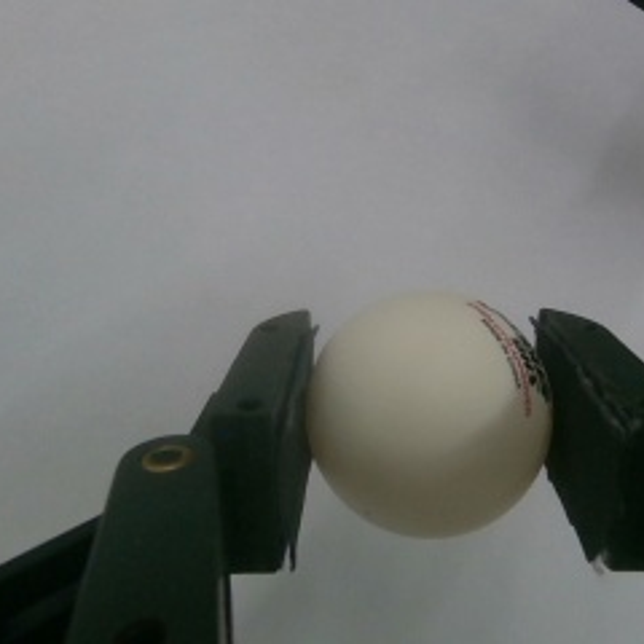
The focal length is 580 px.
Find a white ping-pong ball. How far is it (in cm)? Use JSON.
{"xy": [427, 387], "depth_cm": 7.4}
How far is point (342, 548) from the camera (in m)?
0.157
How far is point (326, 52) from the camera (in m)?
0.268
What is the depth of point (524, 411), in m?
0.076
